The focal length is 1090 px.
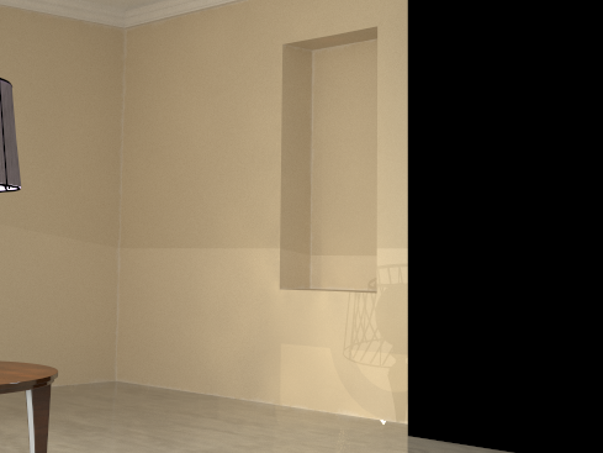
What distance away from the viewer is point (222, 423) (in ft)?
17.1

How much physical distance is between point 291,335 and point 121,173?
6.04ft

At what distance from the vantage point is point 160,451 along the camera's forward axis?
4493mm

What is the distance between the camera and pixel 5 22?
6.43 meters

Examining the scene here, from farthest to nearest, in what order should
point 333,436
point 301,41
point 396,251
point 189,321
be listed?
point 189,321 > point 301,41 > point 396,251 > point 333,436

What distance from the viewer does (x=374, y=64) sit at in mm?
5771

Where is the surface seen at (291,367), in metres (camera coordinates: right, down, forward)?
(-0.05, 0.74, 5.83)

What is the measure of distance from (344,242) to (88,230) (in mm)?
1814

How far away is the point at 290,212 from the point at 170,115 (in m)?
1.17

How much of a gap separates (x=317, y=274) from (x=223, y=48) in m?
1.43

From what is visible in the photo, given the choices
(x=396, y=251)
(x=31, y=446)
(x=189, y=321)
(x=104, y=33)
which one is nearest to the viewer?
(x=31, y=446)

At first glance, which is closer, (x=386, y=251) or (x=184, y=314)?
(x=386, y=251)

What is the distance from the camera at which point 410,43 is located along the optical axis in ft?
16.2

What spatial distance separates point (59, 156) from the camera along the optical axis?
668cm

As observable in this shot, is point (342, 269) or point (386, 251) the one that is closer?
point (386, 251)

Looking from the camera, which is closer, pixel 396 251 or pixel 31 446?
pixel 31 446

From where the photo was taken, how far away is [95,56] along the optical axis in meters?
6.86

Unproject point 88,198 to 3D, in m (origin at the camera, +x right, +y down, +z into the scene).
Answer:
(-1.33, -0.18, 6.83)

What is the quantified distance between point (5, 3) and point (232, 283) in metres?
2.14

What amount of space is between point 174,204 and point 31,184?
86 cm

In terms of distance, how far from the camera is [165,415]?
5.49m

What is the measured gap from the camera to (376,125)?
575 cm

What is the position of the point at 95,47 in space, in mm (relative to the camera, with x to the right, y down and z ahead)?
(-1304, -1132, 6864)
